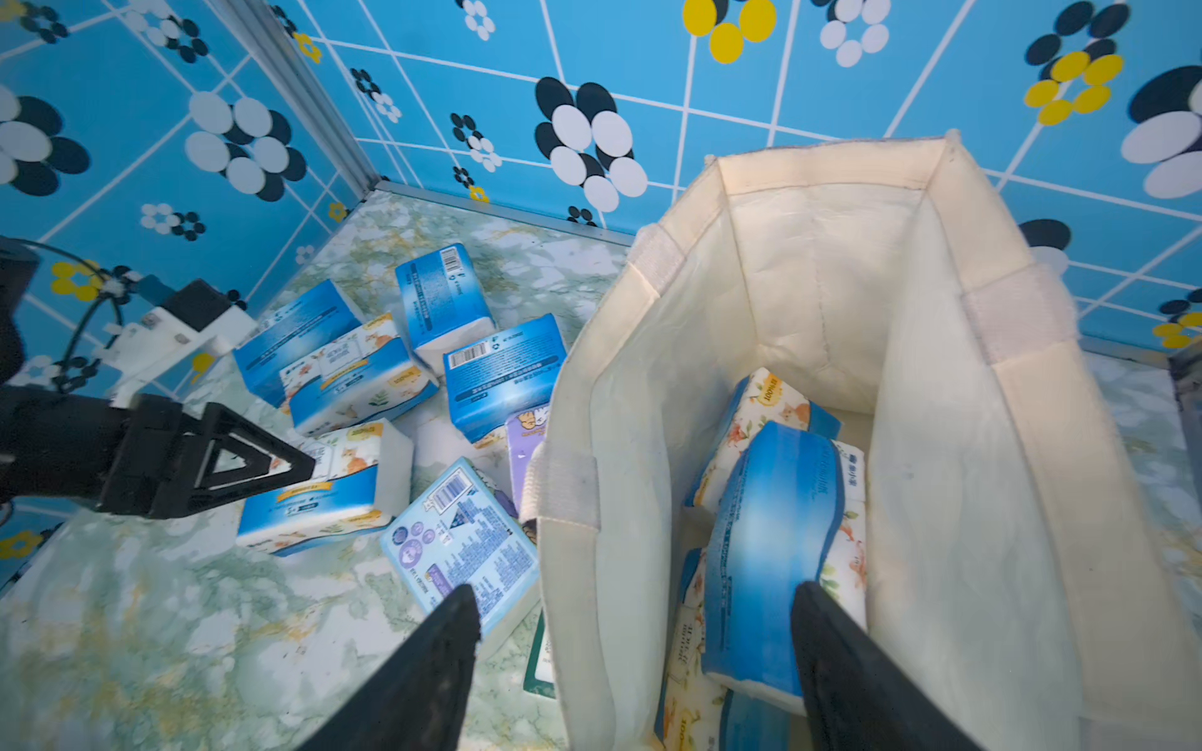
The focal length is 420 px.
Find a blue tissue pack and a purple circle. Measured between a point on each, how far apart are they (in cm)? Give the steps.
Blue tissue pack: at (503, 373), depth: about 44.8 cm
Purple circle: at (410, 551), depth: about 37.0 cm
Difference across the image: about 15.7 cm
Depth difference = 44.8 - 37.0 = 7.8 cm
Straight-line distance = sqrt(difference across the image^2 + depth difference^2) = sqrt(15.7^2 + 7.8^2) = 17.5 cm
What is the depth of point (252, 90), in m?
0.60
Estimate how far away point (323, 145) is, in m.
0.71
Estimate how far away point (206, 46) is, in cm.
54.8
